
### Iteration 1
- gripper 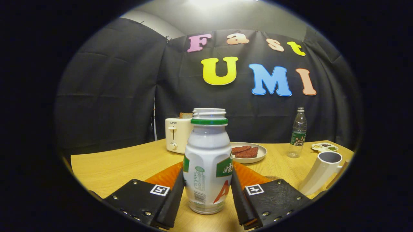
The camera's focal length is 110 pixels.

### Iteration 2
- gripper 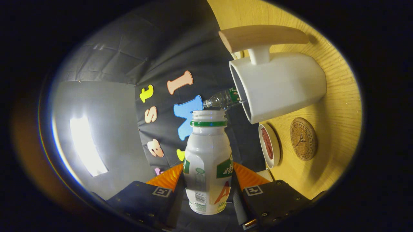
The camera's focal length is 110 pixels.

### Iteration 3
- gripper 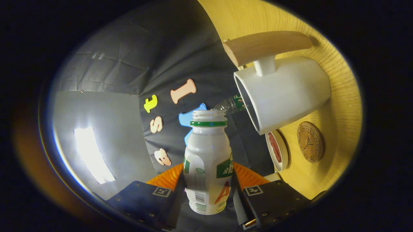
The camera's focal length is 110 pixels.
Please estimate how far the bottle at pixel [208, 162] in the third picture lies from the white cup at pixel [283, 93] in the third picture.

approx. 3.5 in

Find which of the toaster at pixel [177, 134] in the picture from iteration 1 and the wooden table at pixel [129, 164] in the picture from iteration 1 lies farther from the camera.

the toaster

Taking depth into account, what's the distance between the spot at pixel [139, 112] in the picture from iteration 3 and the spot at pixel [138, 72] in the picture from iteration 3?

approx. 24.8 in

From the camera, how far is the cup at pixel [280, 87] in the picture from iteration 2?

approx. 2.2 in

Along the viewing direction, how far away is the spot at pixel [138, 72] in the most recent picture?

approx. 36.6 in

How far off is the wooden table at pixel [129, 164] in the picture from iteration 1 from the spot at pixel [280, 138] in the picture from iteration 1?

approx. 34.4 in

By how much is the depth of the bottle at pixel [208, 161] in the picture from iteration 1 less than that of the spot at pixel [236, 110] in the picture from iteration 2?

25.2 in

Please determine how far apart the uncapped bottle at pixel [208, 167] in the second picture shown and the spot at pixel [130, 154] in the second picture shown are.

approx. 64.8 in

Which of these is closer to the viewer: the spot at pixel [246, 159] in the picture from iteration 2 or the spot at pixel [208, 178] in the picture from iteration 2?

the spot at pixel [208, 178] in the picture from iteration 2

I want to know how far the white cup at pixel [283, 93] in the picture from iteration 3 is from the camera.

approx. 2.2 in

